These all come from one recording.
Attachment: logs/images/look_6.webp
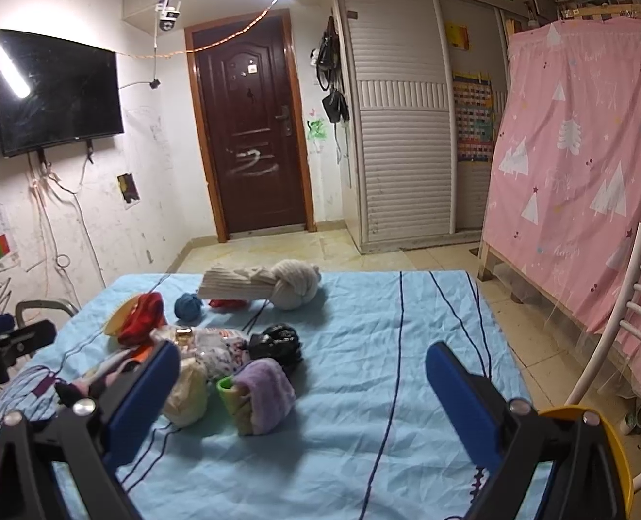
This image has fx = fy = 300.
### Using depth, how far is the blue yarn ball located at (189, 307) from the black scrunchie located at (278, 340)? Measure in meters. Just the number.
0.15

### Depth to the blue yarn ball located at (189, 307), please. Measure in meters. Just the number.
0.34

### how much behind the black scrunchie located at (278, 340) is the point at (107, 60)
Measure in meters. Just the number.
0.86

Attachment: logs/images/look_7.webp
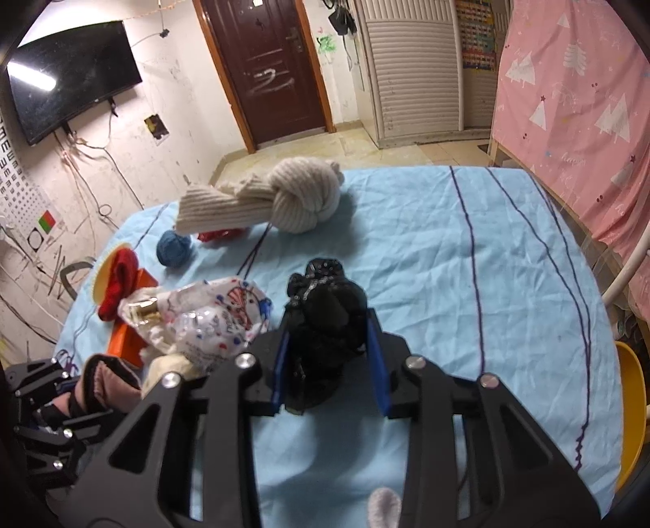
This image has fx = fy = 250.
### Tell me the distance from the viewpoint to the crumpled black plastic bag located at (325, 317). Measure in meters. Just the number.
0.10

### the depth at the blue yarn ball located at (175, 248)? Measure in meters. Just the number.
0.20

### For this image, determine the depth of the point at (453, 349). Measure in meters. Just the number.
0.12

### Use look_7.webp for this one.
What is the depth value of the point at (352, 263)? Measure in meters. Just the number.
0.17

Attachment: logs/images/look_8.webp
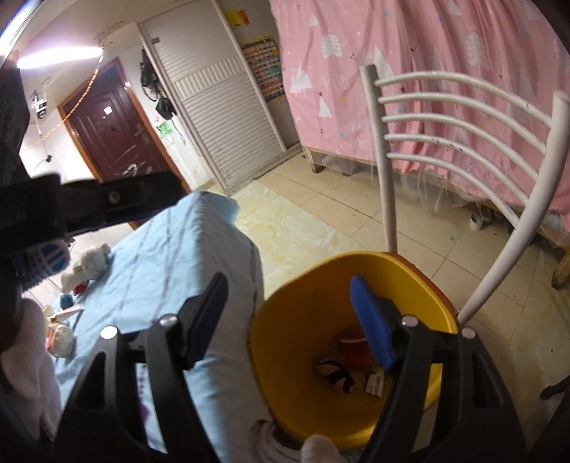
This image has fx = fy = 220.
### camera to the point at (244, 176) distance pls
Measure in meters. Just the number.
2.13

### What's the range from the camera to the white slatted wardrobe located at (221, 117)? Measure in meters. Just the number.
1.76

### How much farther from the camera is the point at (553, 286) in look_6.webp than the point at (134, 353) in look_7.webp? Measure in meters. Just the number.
0.93

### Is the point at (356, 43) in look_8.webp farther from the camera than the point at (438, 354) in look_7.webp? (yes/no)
Yes.

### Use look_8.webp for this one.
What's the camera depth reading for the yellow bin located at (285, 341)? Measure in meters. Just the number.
0.30

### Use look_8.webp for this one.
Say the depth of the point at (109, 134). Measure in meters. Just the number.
1.70

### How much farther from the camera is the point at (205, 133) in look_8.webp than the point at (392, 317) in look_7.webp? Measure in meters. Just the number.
1.62

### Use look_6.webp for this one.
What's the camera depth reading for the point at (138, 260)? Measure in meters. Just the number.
1.68

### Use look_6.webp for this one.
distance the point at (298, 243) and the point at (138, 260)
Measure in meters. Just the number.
1.30

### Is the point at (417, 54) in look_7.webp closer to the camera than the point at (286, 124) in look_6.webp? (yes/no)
Yes.

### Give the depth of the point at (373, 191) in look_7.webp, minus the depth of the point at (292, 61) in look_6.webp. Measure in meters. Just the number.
-1.88

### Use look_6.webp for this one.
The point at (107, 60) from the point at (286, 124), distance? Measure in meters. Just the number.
1.58

